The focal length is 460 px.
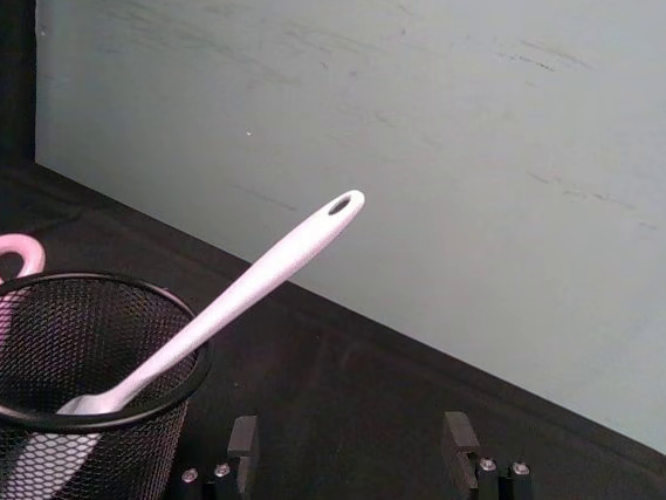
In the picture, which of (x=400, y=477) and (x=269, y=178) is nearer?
(x=400, y=477)

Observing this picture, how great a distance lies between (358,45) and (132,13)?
37.1 cm

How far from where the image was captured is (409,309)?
76.5 centimetres

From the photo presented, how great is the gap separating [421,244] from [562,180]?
0.695ft

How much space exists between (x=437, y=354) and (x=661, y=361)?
0.472 m

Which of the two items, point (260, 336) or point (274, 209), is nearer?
point (260, 336)

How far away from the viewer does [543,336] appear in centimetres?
71.8

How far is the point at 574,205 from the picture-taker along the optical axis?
0.643 meters

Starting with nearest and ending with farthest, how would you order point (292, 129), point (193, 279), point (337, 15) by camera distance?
point (193, 279), point (337, 15), point (292, 129)

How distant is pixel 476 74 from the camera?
62.0cm

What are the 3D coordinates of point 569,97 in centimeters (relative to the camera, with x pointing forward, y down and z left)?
(60.1, -19.5, -30.3)

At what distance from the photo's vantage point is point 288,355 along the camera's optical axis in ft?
1.179

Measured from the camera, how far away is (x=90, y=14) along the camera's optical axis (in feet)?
2.430

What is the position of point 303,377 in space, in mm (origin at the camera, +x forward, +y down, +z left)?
(345, 96, 22)

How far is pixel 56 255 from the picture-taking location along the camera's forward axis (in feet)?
1.202

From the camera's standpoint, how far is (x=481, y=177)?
0.662 meters

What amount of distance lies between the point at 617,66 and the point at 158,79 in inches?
25.93

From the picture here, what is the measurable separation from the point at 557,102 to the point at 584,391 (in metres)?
0.447

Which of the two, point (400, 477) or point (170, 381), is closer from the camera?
point (170, 381)

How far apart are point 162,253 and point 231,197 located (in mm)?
385

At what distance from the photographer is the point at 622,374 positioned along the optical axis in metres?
0.705

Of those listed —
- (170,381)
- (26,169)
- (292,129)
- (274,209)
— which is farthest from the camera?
(274,209)

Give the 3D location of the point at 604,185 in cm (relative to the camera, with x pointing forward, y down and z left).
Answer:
(62.5, -8.6, -36.3)
